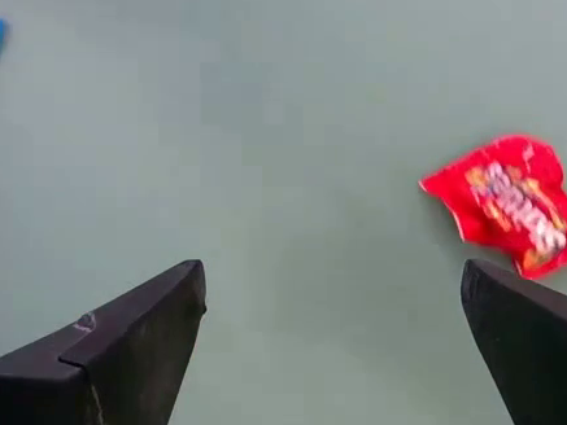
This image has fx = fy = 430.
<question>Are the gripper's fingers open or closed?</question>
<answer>open</answer>
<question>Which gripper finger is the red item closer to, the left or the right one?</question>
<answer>the right one</answer>
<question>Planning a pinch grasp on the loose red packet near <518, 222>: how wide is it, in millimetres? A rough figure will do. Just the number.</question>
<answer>59</answer>
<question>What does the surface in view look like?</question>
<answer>plain, smooth and greyish-green</answer>
